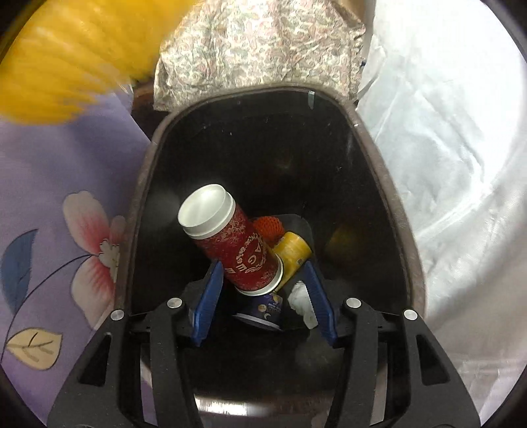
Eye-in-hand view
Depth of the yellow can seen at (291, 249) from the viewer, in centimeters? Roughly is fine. about 35 cm
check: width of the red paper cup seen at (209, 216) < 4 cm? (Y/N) N
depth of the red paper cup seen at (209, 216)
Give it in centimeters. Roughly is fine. about 19 cm
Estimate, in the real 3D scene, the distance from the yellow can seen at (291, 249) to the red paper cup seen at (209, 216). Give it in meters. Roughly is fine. about 0.19 m
